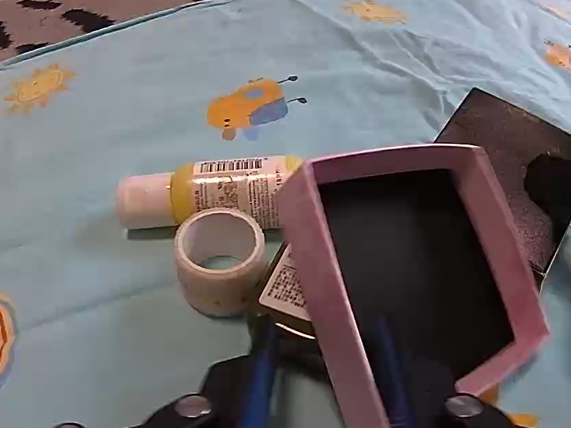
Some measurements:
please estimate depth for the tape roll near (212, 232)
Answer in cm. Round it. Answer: 15 cm
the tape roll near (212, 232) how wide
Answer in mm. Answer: 31 mm
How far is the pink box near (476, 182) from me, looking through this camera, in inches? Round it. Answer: 6 in
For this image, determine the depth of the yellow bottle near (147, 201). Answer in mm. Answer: 165 mm
